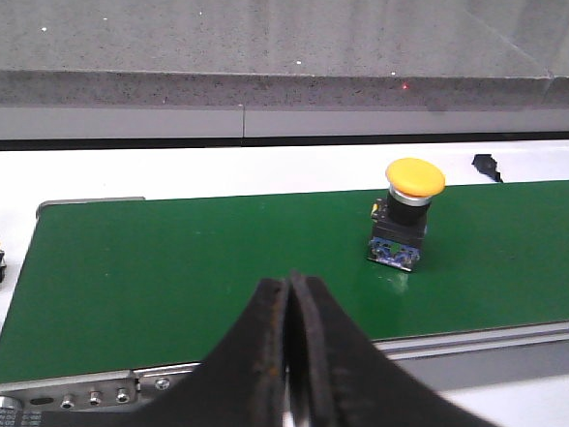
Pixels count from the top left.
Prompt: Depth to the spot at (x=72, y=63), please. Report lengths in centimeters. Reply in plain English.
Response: Along the camera's viewing axis, the spot at (x=72, y=63) is 50.0 cm out.

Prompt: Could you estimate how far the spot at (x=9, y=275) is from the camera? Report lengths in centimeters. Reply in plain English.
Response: The estimated depth of the spot at (x=9, y=275) from the camera is 40.5 cm.

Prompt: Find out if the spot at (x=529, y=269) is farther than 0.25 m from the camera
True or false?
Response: true

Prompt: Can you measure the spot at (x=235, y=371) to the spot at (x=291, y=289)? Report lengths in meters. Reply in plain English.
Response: distance from the spot at (x=235, y=371) to the spot at (x=291, y=289) is roughly 0.033 m

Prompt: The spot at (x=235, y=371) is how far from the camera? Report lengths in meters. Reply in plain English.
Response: The spot at (x=235, y=371) has a depth from the camera of 0.071 m.

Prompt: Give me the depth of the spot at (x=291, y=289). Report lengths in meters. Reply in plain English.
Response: The spot at (x=291, y=289) is at a depth of 0.103 m.

